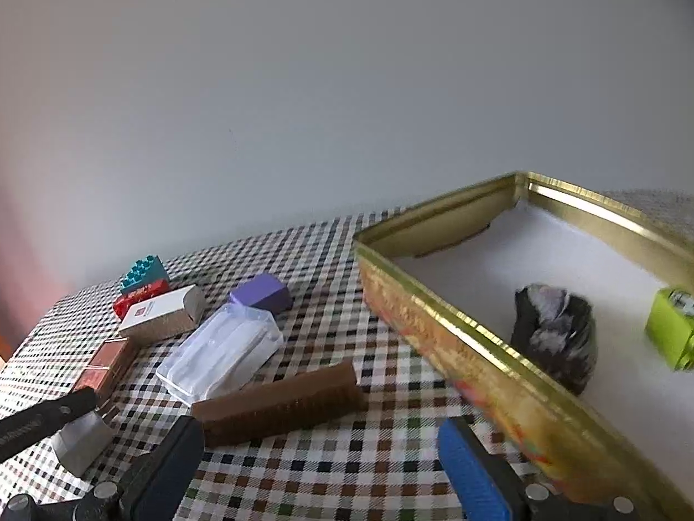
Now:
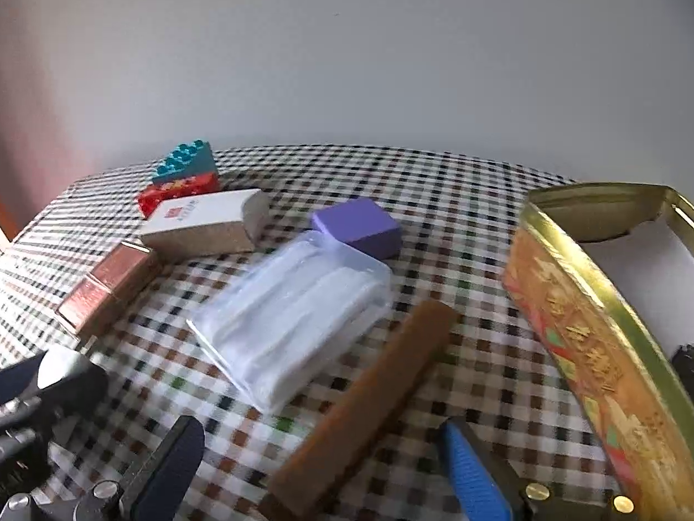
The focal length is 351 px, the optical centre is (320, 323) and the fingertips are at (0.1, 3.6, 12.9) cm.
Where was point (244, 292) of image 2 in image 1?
[189, 349]
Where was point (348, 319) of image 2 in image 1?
[249, 349]
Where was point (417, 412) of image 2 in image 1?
[303, 396]
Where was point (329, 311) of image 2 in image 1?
[237, 348]
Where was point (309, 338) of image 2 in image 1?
[225, 366]
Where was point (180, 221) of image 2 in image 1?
[145, 316]
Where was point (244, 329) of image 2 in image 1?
[190, 371]
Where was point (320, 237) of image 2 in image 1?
[232, 306]
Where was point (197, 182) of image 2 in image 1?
[153, 288]
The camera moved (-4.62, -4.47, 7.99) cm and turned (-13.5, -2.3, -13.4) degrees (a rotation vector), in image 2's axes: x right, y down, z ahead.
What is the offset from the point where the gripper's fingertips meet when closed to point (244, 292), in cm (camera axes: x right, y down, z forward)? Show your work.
In image 1: (189, 349)
Lens distortion: small
Without the rotation = (189, 349) rotated by (13.5, 2.3, 13.4) degrees = (210, 237)
Disparity in y = 237 − 292 = -55 px
Pixels from centre = 237 − 323 = -86 px
Depth = (focal length × move down − pixels from centre × move ahead) ÷ disparity = (351 × (-4.47) − (-86) × 7.99) ÷ (-55) = (-1568.97 − (-687.14)) ÷ (-55) = -881.83 ÷ (-55) = 16.0 cm
Right of the camera = (x − centre x) × depth ÷ focal length = (244 − 320) × 16.0 ÷ 351 = -3.5 cm
Down from the camera = (y − centre y) × depth ÷ focal length = (292 − 323) × 16.0 ÷ 351 = -1.4 cm
Offset = (right, down, depth) − fingertips = (-3.5, -1.4, 16.0) − (0.1, 3.6, 12.9) = (-3.6, -5.0, 3.1) cm
Is that point where the fingertips would close? no
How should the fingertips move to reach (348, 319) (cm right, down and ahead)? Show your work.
In image 1: (249, 349)
Lens distortion: small
Without the rotation = (249, 349) rotated by (13.5, 2.3, 13.4) degrees = (268, 251)
Disparity in x = 268 − 348 = -80 px
Pixels from centre = 268 − 320 = -52 px
Depth = (focal length × move right − pixels from centre × move ahead) ÷ disparity = (351 × (-4.62) − (-52) × 7.99) ÷ (-80) = (-1621.62 − (-415.48)) ÷ (-80) = -1206.14 ÷ (-80) = 15.1 cm
Right of the camera = (x − centre x) × depth ÷ focal length = (348 − 320) × 15.1 ÷ 351 = 1.2 cm
Down from the camera = (y − centre y) × depth ÷ focal length = (319 − 323) × 15.1 ÷ 351 = -0.2 cm
Offset = (right, down, depth) − fingertips = (1.2, -0.2, 15.1) − (0.1, 3.6, 12.9) = (1.1, -3.8, 2.2) cm
Is that point where the fingertips would close? no
